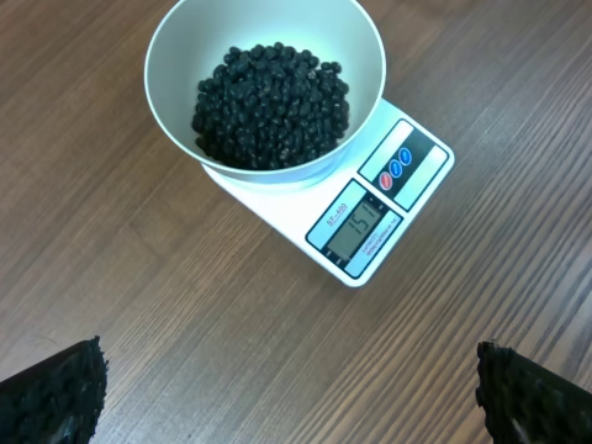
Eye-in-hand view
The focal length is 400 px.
**Question:** What distance is pixel (x=209, y=241) from the camera at?
**Answer:** 13.8in.

**Question:** How much distance separates the camera from the bowl @ (x=170, y=49)?
**Answer:** 11.9in.

**Question:** Out of pixel (x=558, y=27) and pixel (x=538, y=286), which one is the farther away?
**Answer:** Pixel (x=558, y=27).

**Question:** Compute the norm of the vector from the scale @ (x=422, y=136) to pixel (x=212, y=338).
**Answer:** 9.8in.

**Question:** What distance is the scale @ (x=422, y=136) from the camera at?
**Answer:** 13.8in.

**Question:** Camera-to-pixel (x=443, y=19) range?
**Answer:** 16.0in.

**Question:** How far is the bowl @ (x=170, y=49) located from pixel (x=443, y=19)?
**Answer:** 11.0in.

